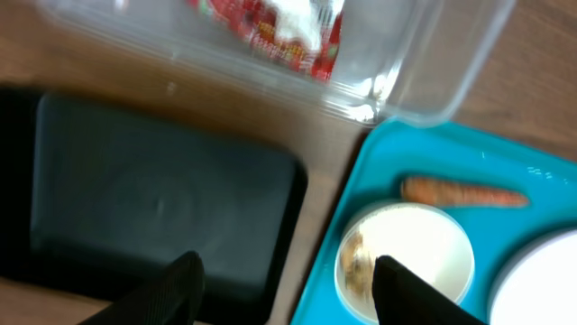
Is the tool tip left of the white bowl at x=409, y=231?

Yes.

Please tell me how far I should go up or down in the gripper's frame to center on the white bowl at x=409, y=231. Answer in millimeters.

104 millimeters down.

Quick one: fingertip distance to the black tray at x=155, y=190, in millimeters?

~235 millimeters.

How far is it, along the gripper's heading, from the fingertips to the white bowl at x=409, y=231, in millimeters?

~146 millimeters.

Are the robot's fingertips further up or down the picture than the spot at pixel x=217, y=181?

Down.

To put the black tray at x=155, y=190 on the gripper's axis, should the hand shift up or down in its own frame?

Down.

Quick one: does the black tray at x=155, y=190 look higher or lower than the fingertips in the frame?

Higher.

